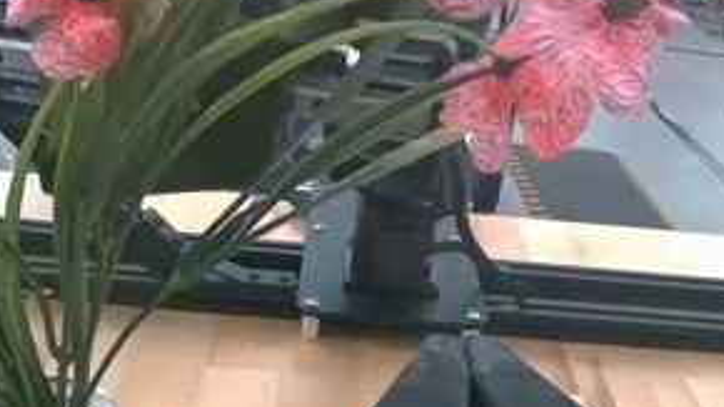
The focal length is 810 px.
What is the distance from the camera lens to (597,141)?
10.865ft

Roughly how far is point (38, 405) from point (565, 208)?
8.401 feet

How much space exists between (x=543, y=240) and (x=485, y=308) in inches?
5.71

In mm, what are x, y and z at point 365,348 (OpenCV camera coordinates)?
(3, 95, 524)

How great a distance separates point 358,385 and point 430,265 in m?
0.108

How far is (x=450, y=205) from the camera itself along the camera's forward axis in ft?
1.727

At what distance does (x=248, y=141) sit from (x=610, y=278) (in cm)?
41.5

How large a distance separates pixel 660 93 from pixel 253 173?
385.1cm

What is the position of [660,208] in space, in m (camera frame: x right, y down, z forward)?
(1.024, 0.019, 2.749)

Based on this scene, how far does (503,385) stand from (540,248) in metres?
0.583

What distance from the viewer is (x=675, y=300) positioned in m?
0.585

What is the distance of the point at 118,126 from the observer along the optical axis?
0.655 feet

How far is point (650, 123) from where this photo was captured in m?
3.580

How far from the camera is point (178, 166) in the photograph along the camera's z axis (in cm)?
24.3

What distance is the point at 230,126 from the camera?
247 mm

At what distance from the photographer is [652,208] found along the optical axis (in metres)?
2.741

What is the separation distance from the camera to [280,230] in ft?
2.044

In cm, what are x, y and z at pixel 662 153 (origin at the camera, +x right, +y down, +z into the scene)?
(121.3, -19.9, 324.1)
